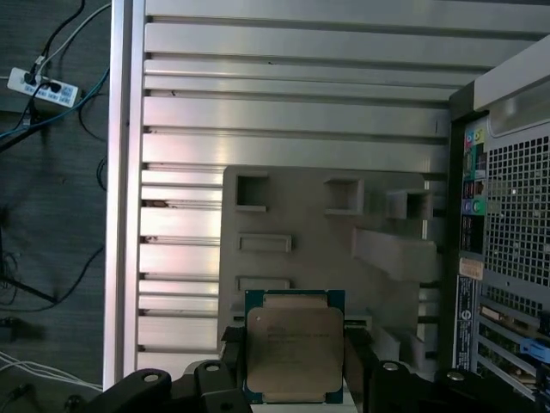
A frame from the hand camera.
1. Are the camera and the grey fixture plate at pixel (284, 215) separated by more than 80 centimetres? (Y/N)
N
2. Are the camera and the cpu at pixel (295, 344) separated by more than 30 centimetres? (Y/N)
N
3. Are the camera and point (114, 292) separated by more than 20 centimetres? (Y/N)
Y
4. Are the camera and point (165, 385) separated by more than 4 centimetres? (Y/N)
Y
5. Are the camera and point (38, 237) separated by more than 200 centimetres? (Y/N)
N
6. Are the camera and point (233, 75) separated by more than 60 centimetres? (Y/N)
N
